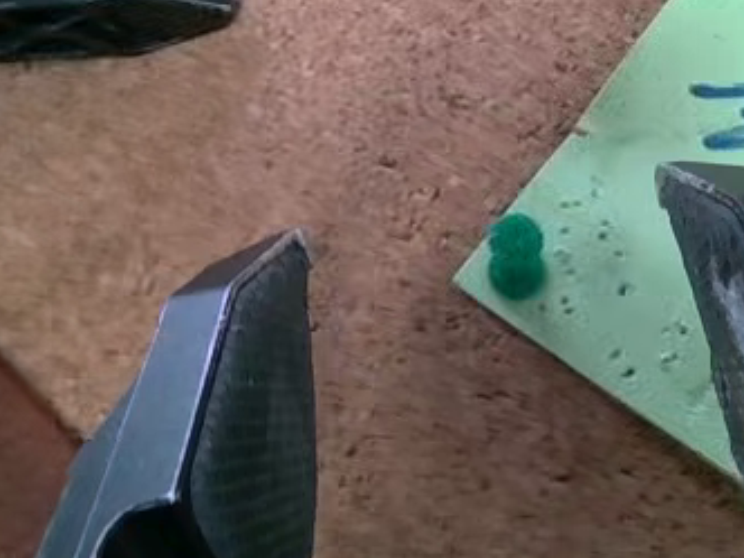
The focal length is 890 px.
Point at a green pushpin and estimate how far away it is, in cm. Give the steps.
Pixel: (516, 243)
Edge pixels: (517, 214), (517, 299)
Size in pixels = 299 − 214 = 85 px
Real size ≈ 1.2 cm
Depth = focal length × real size / size in pixels = 890 × 1.2 / 85 = 12.6 cm
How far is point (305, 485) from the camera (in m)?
0.096
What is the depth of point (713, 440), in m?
0.110
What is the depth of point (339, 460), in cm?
11.6
